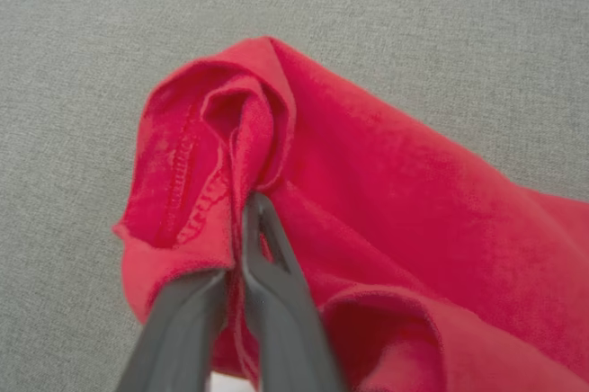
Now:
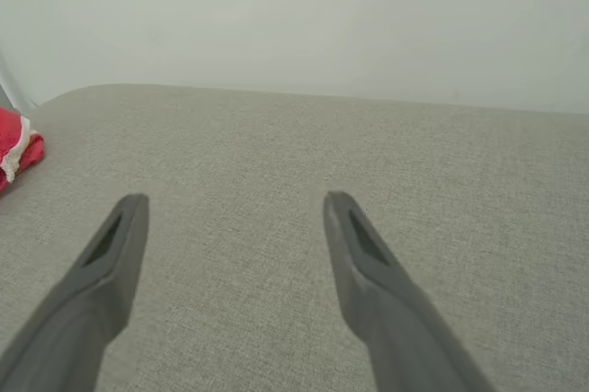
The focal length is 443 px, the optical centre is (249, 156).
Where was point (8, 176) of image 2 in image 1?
out of view
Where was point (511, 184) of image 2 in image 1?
out of view
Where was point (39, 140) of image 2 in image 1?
out of view
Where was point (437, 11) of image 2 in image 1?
out of view
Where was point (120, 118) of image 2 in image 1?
out of view
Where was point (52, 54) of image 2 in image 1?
out of view
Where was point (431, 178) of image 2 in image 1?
out of view
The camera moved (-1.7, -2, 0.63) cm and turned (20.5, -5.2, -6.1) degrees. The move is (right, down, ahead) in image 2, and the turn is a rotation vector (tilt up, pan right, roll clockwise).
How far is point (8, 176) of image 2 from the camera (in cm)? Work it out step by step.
Match in image 1: out of view, so can't triangulate
Estimated depth ≈ 37.9 cm
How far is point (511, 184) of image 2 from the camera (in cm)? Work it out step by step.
Match in image 1: out of view, so can't triangulate
Estimated depth ≈ 27.4 cm
